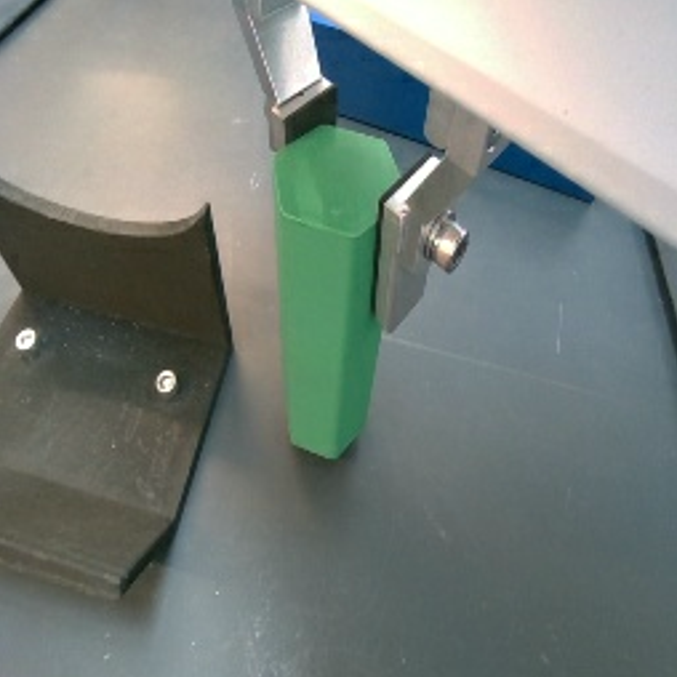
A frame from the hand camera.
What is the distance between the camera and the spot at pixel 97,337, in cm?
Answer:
around 21.3 cm
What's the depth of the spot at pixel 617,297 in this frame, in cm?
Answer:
around 26.2 cm
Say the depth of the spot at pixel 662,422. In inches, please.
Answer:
around 8.8 in
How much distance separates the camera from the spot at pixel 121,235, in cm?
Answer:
around 17.8 cm
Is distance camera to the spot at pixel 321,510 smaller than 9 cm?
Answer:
nope
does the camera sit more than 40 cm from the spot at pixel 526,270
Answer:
nope
